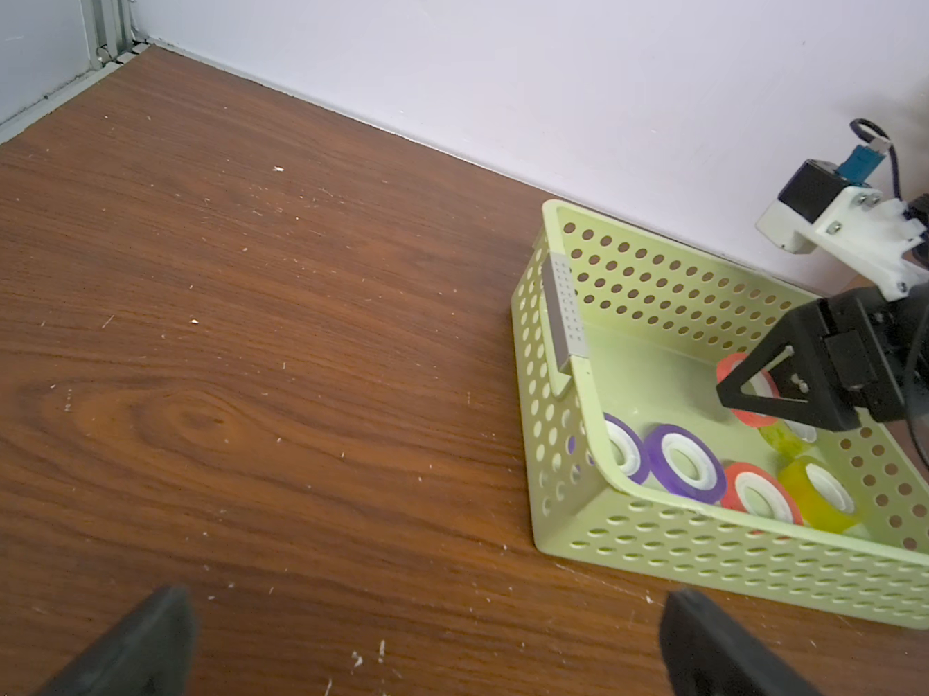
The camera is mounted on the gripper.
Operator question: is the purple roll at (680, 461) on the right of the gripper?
yes

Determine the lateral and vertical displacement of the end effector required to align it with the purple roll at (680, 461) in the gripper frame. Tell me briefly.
Shift 16.9 centimeters to the right and 12.8 centimeters down.

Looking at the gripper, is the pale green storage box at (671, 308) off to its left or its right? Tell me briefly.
Right, that's it.

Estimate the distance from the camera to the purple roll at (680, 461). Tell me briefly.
The depth is 31.4 centimeters.

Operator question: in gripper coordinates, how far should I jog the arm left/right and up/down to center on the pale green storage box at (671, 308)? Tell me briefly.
It's 19.9 centimeters to the right and 7.2 centimeters down.

